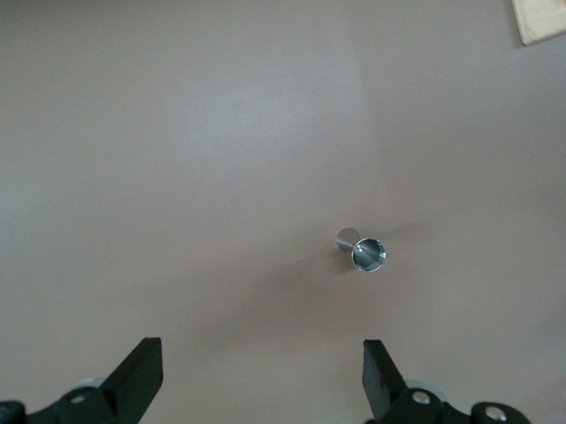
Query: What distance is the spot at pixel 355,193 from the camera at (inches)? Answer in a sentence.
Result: I'd say 22.6 inches.
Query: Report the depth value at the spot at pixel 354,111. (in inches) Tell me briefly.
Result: 21.9 inches, roughly.
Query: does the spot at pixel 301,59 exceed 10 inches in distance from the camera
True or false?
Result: True.
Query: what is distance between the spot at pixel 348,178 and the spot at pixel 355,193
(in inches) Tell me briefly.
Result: Just about 1.1 inches.
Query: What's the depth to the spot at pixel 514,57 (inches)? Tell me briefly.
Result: 22.4 inches.
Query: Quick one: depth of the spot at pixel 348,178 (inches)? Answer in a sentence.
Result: The depth is 22.4 inches.
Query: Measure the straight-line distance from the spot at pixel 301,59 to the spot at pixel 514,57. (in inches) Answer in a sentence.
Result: They're about 14.2 inches apart.
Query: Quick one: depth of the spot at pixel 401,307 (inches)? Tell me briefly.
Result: About 23.9 inches from the camera.
